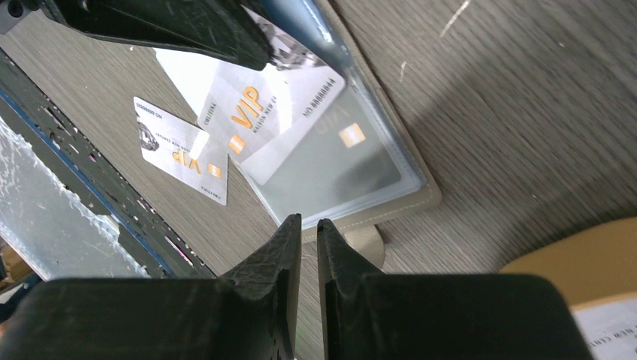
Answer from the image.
In the left-right direction, the white credit card at (259, 101) is displaced from the claw by 2.4 centimeters to the left.
The distance from the camera to the white credit card at (259, 101) is 16.2 centimeters.
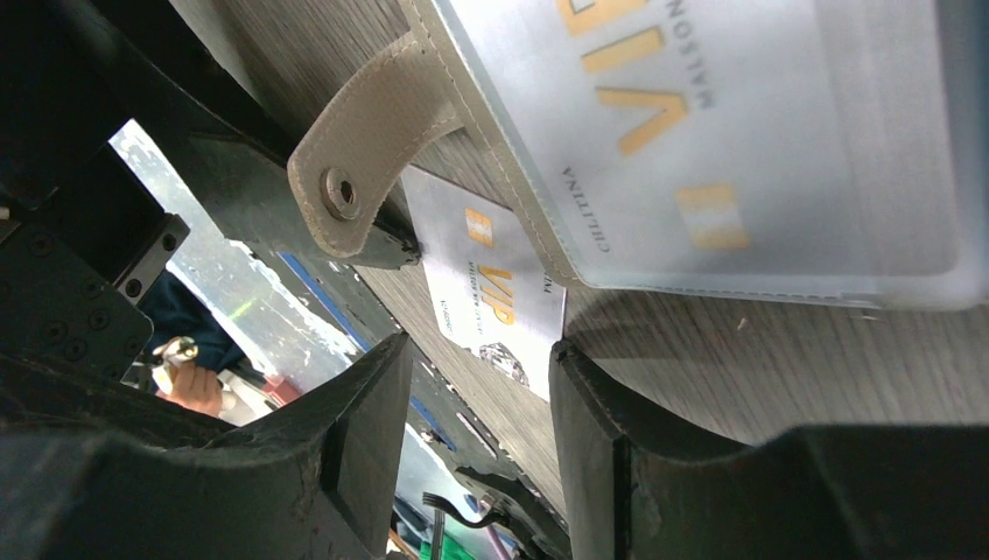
In the left-right direction, the white VIP card is displaced from the claw by 0.5 centimeters to the right.
The distance from the camera to the white VIP card is 15.3 centimeters.
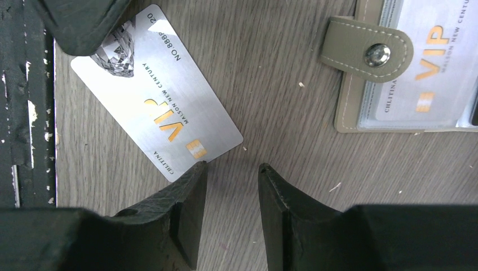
In the left-right direction, the white VIP card at (141, 75) is displaced from the claw by 4.6 centimeters to the left.
The distance from the camera to the white VIP card at (141, 75) is 12.7 centimeters.
